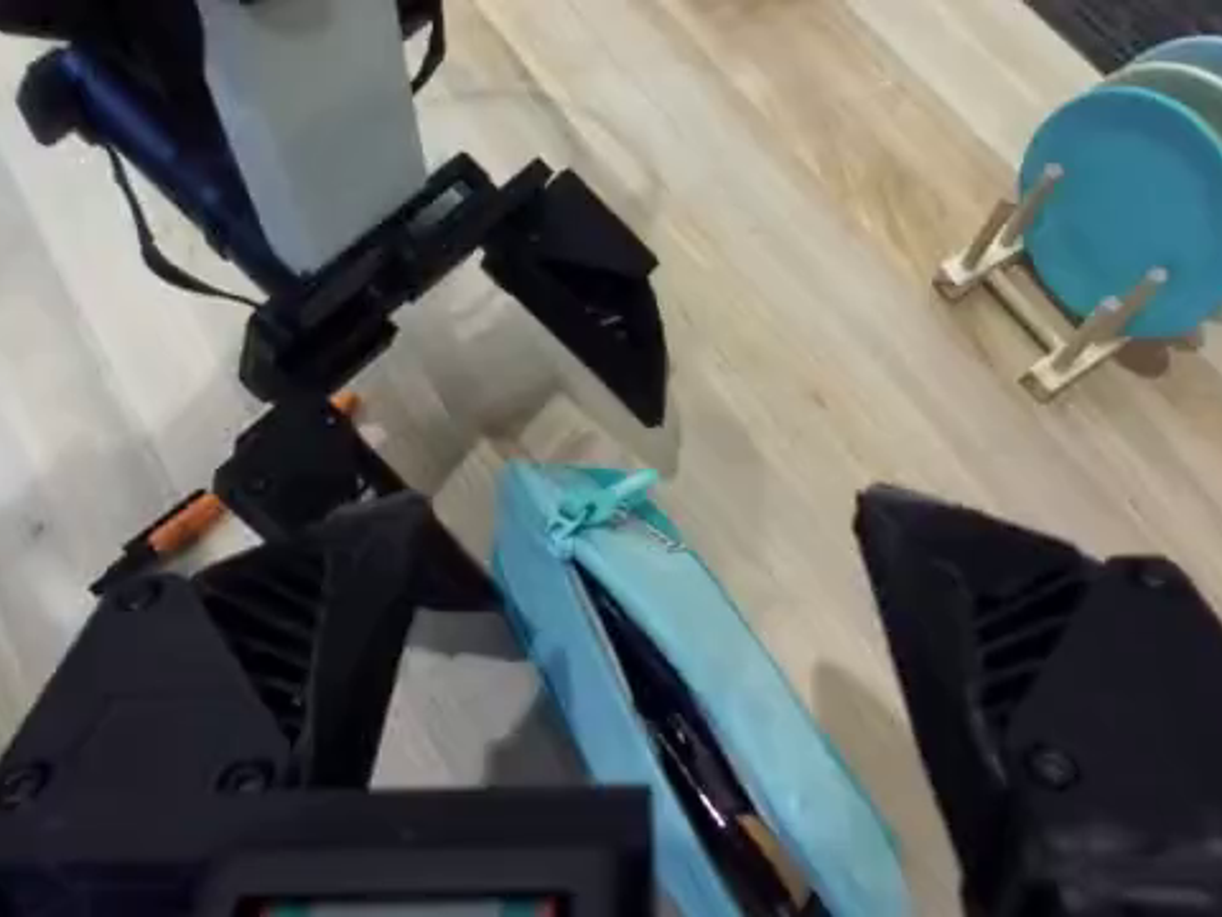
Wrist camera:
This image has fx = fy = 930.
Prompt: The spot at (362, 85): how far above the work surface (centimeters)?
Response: about 20.7 centimetres

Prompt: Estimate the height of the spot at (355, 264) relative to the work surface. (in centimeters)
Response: about 16.0 centimetres

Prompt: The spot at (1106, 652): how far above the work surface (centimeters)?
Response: about 31.8 centimetres

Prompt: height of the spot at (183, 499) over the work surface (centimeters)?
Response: about 0.0 centimetres

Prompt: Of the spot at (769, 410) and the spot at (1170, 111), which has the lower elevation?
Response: the spot at (769, 410)

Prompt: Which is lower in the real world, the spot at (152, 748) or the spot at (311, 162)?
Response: the spot at (311, 162)

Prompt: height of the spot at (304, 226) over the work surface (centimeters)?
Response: about 17.9 centimetres

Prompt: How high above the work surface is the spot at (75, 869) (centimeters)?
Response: about 33.3 centimetres

